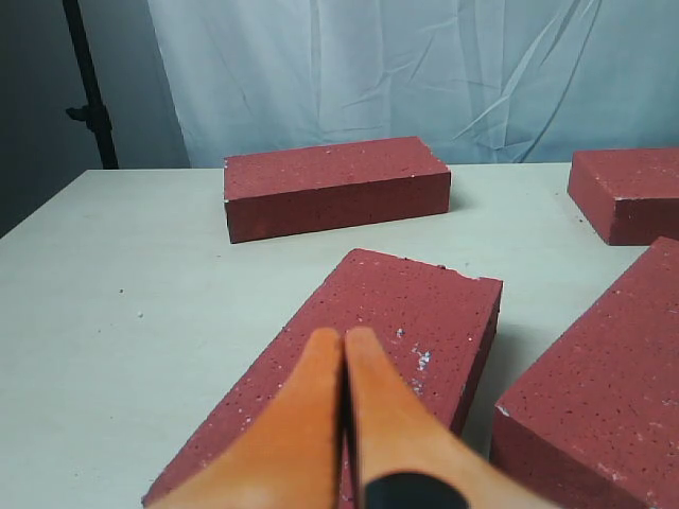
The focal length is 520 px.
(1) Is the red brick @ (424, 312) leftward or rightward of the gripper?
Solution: right
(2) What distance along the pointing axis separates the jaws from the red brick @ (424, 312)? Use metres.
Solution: approximately 0.211 metres
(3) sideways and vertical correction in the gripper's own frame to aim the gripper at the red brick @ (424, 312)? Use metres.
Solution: right 0.057 metres; down 0.104 metres
